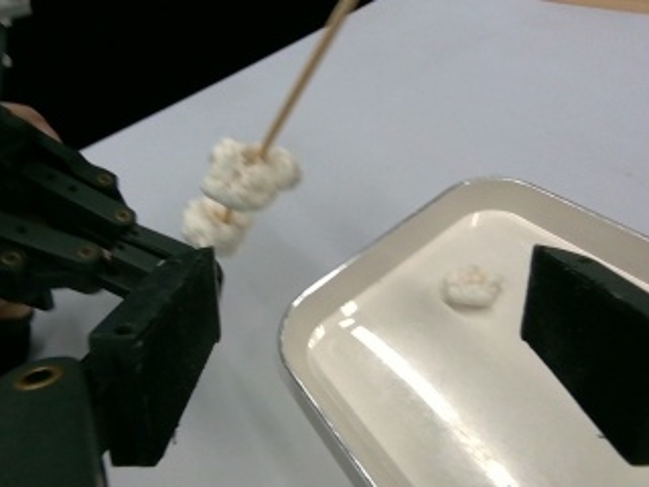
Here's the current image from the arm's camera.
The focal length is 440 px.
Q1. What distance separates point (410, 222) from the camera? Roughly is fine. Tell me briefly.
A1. Roughly 23 centimeters.

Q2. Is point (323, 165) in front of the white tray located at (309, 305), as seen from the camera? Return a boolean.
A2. false

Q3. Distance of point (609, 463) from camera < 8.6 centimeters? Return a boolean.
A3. false

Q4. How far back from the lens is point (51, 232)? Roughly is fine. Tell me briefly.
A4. Looks like 16 centimeters.

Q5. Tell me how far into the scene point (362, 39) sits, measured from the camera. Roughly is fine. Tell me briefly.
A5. Depth: 46 centimeters.

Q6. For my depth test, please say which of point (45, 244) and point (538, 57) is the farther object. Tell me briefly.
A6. Point (538, 57) is the farther one.

